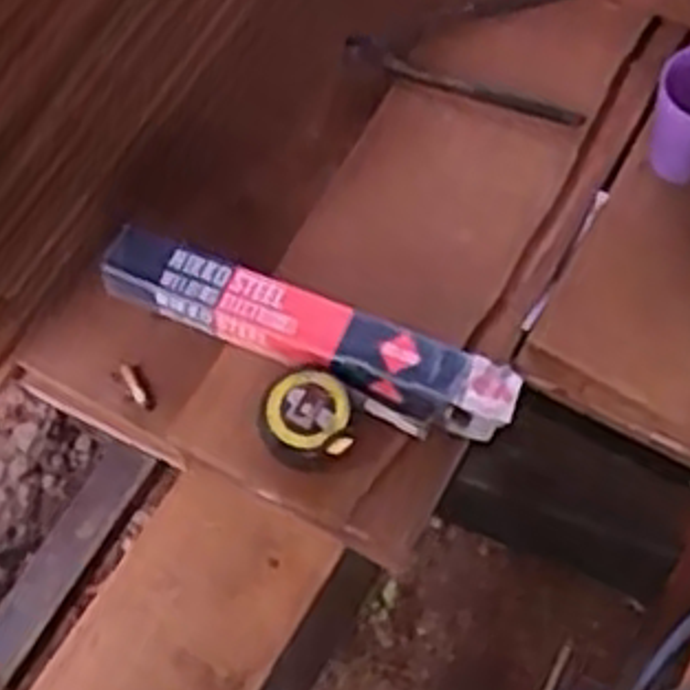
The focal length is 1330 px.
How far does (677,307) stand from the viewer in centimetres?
108.1

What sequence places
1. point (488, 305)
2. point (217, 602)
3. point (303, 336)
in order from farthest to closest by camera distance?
point (217, 602)
point (488, 305)
point (303, 336)

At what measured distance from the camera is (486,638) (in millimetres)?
1680

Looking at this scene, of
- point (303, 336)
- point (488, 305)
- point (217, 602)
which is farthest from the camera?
point (217, 602)

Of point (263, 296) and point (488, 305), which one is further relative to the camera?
point (488, 305)

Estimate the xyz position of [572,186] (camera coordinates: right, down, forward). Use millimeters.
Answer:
(193, -135, 1148)

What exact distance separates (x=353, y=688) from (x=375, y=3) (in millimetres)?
887

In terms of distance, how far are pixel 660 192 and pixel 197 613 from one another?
0.586m

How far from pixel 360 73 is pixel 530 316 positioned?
272 millimetres

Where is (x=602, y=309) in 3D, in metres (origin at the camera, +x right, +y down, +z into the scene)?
(0.212, -0.028, 1.101)

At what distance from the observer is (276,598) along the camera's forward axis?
1.272m

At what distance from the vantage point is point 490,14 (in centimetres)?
120.2

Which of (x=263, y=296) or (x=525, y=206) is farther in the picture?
(x=525, y=206)

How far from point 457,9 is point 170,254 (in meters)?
0.365

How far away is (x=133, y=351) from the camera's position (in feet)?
3.523

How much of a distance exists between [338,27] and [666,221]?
0.343 meters

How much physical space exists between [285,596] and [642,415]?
1.355 feet

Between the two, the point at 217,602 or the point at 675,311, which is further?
the point at 217,602

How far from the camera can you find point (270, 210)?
1.188m

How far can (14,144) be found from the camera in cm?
109.4

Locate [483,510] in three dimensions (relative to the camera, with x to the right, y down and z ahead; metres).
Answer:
(0.145, 0.174, 1.389)

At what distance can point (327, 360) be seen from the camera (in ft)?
3.346

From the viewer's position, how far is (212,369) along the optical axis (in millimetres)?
1047
